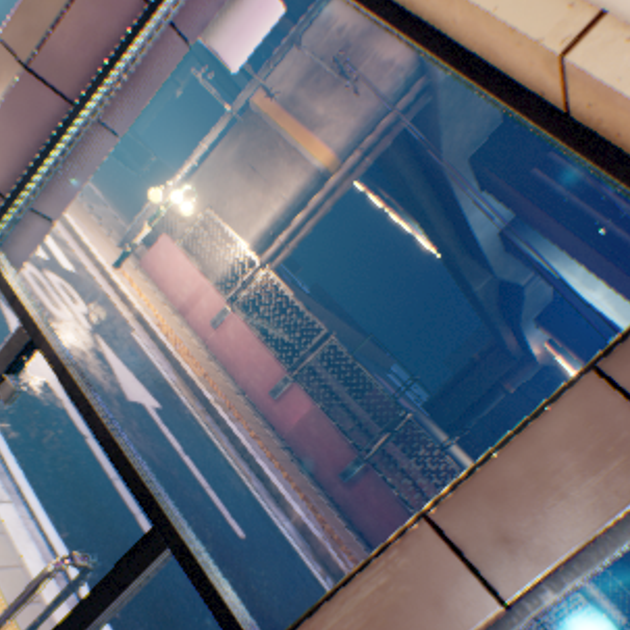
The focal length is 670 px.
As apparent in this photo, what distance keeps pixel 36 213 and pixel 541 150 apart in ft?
58.7

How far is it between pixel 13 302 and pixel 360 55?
15.6m

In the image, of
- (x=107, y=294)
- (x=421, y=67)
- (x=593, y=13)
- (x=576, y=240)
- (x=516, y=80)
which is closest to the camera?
(x=593, y=13)

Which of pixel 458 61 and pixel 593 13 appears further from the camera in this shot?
pixel 458 61

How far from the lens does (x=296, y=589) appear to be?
29.7ft

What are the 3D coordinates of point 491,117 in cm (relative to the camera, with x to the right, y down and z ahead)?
(456, -507, 1968)

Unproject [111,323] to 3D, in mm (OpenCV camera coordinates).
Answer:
(-3881, 191, 12303)

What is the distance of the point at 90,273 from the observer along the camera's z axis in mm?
13845

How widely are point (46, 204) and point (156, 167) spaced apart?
96.7ft

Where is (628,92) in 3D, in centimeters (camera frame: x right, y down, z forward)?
(80, -56, 199)

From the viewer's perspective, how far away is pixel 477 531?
1752 mm

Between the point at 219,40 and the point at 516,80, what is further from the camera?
the point at 219,40

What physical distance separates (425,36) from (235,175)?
15.7 metres

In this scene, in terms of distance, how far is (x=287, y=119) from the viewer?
17.7 metres

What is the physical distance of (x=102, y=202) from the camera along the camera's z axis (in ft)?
61.0

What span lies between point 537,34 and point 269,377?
40.6ft

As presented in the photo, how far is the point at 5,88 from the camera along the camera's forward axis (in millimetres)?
3031

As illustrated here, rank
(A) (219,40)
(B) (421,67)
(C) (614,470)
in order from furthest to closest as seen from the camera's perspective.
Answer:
(B) (421,67)
(A) (219,40)
(C) (614,470)

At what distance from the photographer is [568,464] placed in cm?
172

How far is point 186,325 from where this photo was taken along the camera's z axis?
50.6 feet

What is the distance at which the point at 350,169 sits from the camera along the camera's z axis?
17875 millimetres

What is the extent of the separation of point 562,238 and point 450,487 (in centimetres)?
1813
